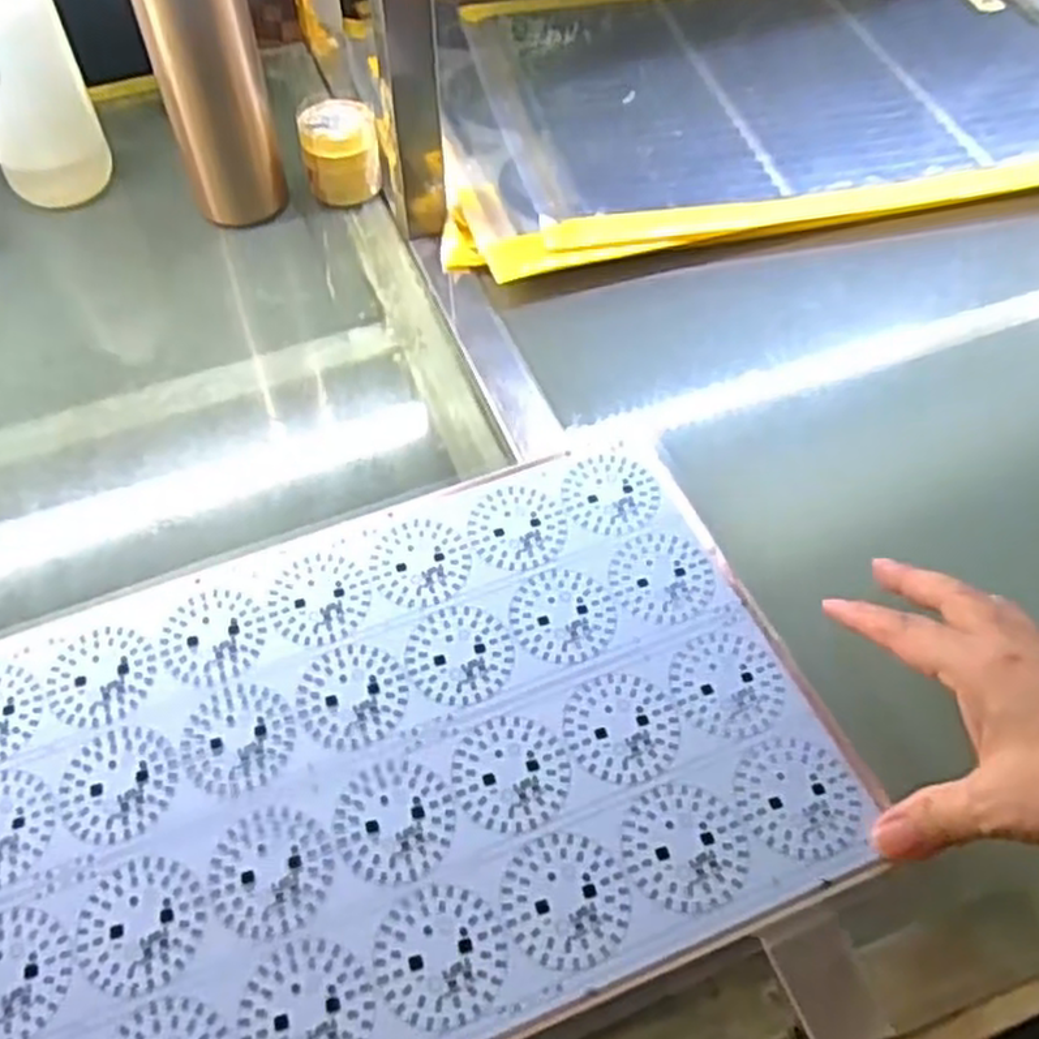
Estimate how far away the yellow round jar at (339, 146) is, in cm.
64.9
